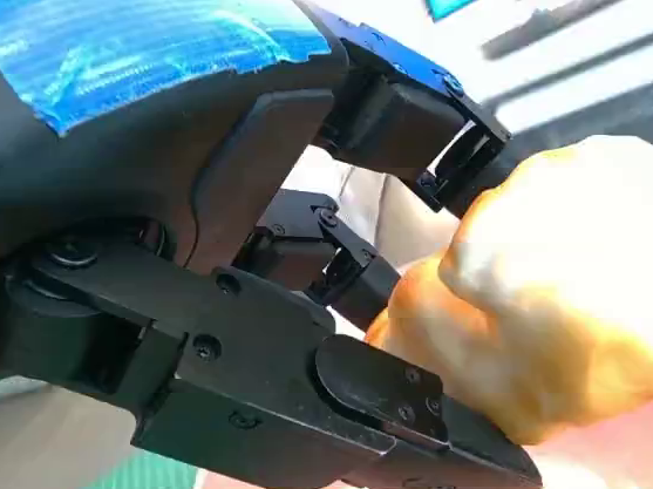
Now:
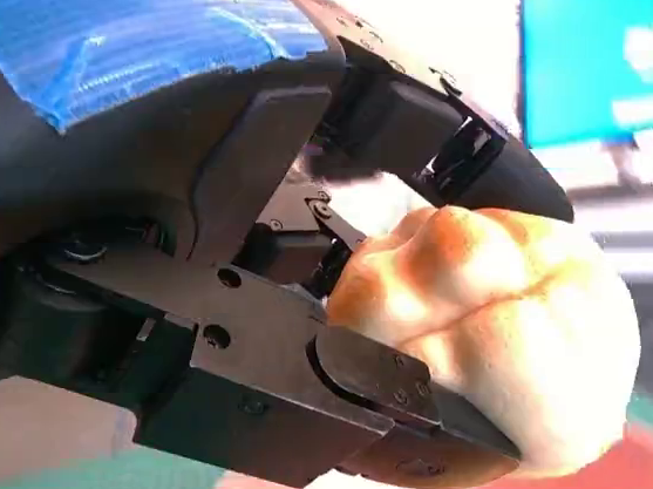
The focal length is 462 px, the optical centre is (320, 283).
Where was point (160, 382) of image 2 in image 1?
on the gripper
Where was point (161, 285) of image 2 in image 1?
on the gripper
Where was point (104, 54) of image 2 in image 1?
moved
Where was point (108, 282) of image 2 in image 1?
on the gripper
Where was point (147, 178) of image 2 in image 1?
on the gripper
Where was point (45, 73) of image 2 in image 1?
moved
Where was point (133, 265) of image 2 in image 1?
on the gripper
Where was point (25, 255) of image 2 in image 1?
on the gripper
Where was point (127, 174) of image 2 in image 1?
on the gripper
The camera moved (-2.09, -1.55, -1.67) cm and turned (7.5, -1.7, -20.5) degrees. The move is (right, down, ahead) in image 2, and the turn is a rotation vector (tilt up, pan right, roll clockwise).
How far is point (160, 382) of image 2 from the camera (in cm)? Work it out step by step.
Match in image 1: it moves with the camera, so can't triangulate
Depth by eye ≈ 6.7 cm
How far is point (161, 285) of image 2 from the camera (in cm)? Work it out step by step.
Match in image 1: it moves with the camera, so can't triangulate
Depth by eye ≈ 6.2 cm
